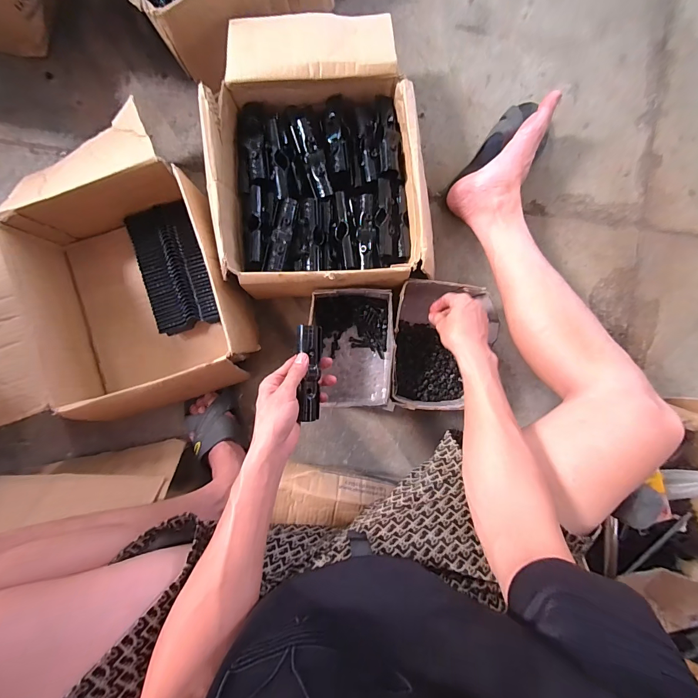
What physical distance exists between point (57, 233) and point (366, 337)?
0.575 m

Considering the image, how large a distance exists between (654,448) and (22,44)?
117.1cm

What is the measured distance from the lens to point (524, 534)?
1.200ft

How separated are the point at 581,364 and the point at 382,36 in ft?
1.916

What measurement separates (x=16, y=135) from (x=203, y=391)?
24.33 inches

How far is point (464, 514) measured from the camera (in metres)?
0.445

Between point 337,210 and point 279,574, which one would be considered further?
point 337,210

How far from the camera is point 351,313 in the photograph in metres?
0.660

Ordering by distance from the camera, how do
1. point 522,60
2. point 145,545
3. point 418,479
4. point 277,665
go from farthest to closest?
point 522,60, point 418,479, point 145,545, point 277,665

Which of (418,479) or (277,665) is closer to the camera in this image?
(277,665)

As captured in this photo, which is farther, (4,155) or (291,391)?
(4,155)

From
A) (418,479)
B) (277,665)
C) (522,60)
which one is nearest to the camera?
(277,665)

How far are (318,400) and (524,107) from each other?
635 millimetres

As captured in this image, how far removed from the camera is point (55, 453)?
65.8cm

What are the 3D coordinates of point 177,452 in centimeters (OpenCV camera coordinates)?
(-29.9, 18.0, 62.5)

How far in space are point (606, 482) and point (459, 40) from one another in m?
0.788

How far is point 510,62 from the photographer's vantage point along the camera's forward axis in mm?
674

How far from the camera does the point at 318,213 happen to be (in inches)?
23.63

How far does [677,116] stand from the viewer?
0.679 metres

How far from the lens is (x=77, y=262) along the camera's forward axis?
2.190 feet

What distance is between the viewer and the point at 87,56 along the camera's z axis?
67.5cm

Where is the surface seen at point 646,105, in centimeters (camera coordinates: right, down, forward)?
(56.0, -45.9, 67.4)

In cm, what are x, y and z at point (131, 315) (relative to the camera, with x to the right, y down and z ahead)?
(-40.2, -6.1, 66.2)
